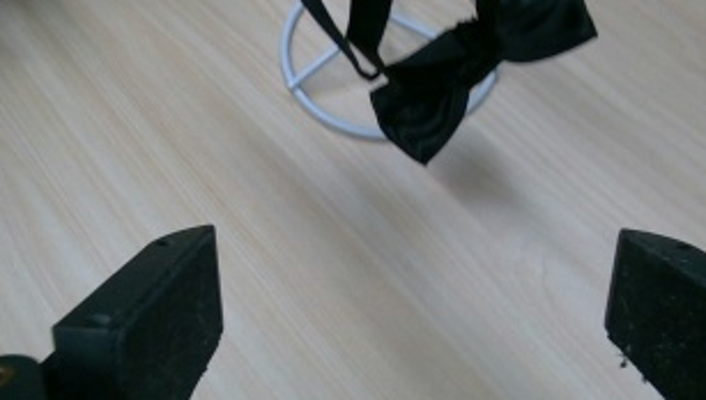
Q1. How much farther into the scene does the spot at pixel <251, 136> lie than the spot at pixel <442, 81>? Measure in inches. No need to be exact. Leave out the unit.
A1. 4

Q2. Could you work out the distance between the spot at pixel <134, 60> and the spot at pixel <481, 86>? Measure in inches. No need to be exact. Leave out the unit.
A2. 9

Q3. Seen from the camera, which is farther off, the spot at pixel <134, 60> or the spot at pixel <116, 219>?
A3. spot at pixel <134, 60>

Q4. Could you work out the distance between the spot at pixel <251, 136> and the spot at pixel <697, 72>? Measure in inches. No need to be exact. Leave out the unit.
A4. 11

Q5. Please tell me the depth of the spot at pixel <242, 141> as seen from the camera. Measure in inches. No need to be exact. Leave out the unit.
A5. 12

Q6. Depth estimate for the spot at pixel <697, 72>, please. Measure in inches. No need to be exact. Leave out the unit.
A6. 12

